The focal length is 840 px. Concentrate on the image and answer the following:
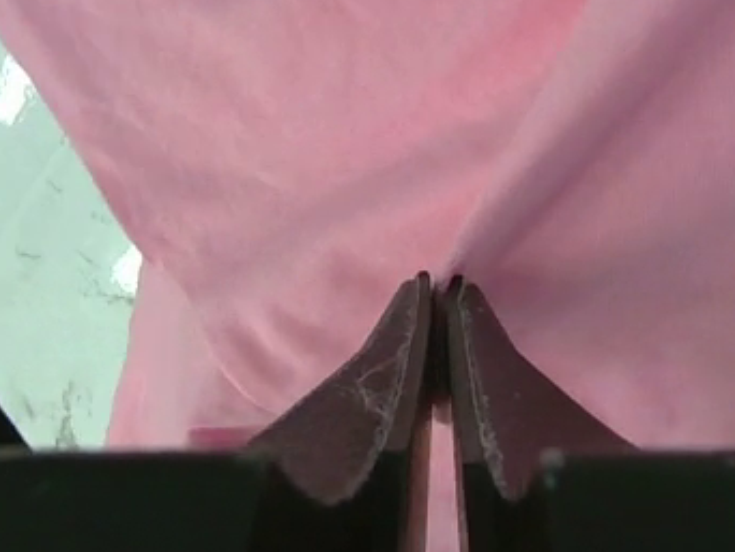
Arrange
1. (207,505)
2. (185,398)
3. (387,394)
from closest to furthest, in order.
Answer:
(207,505), (387,394), (185,398)

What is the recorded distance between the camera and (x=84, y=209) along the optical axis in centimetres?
28.2

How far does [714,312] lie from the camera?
0.166 metres

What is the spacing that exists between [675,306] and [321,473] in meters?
0.117

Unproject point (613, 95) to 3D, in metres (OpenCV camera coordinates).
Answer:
(0.047, -0.034, 0.155)

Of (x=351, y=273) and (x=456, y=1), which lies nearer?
(x=456, y=1)

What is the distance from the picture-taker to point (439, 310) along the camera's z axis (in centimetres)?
13.7

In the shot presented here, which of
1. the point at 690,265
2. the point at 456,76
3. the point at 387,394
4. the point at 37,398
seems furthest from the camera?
the point at 37,398

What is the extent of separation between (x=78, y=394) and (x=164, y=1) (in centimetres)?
16.1

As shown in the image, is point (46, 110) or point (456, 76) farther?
point (46, 110)

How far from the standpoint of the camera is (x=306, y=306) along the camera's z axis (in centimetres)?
21.5

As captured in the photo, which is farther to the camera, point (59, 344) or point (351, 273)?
point (59, 344)

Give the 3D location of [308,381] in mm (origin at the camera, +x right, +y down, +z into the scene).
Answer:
(-14, 26, 217)

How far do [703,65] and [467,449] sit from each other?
0.099m

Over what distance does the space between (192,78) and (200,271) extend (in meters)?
0.055

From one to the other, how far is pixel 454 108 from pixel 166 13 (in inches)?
3.52

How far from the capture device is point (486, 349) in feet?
0.367

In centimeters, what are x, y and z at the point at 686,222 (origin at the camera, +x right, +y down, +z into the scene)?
(6.3, -1.0, 16.0)

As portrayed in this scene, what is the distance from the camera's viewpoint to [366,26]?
7.72 inches

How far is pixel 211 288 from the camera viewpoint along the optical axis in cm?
23.8

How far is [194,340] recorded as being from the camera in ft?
0.818

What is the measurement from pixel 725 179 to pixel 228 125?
135 mm

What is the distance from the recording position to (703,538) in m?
0.032
